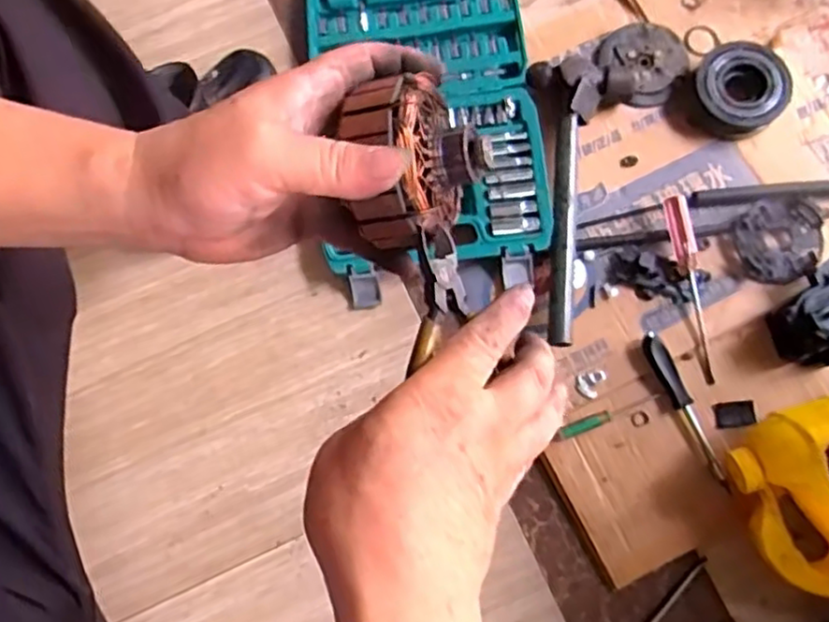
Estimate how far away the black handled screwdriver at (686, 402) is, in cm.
67.8
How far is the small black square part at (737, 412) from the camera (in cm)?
68.9
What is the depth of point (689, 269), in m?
0.70
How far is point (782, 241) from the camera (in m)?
0.71
